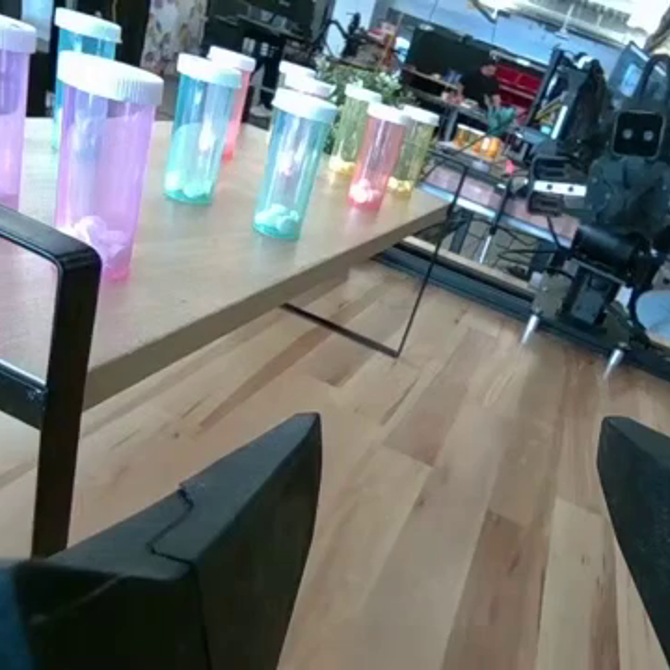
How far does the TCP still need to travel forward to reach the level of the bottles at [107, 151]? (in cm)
About 7.8 centimeters
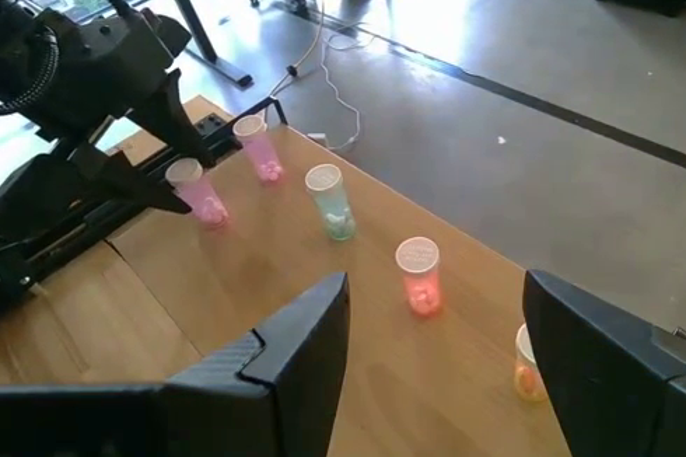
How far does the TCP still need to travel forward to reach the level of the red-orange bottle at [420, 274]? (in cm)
About 14.6 centimeters
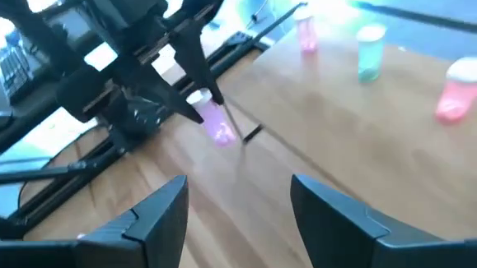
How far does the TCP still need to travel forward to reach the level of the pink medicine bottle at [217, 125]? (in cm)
About 17.8 centimeters
